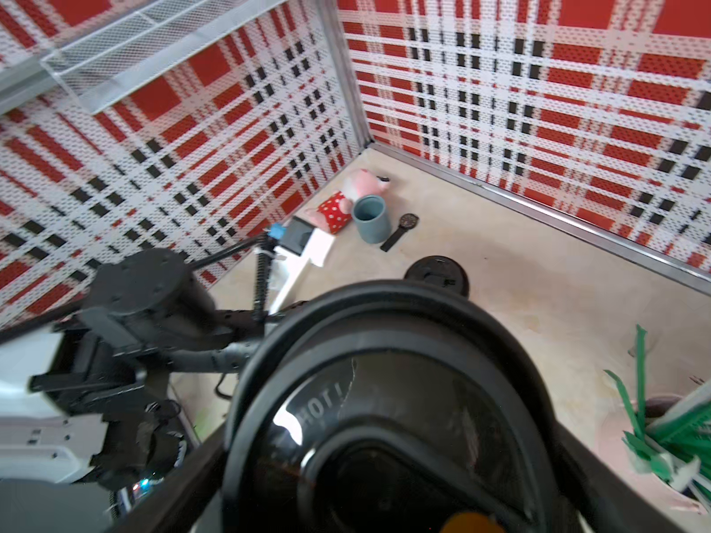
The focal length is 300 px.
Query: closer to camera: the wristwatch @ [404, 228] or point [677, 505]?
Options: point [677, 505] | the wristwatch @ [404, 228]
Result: point [677, 505]
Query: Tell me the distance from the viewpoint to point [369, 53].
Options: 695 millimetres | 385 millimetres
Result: 695 millimetres
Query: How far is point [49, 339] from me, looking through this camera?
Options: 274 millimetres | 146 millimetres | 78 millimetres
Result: 274 millimetres
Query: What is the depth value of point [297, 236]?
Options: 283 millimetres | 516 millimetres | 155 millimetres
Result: 283 millimetres
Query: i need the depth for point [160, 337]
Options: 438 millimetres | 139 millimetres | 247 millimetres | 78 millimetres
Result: 247 millimetres
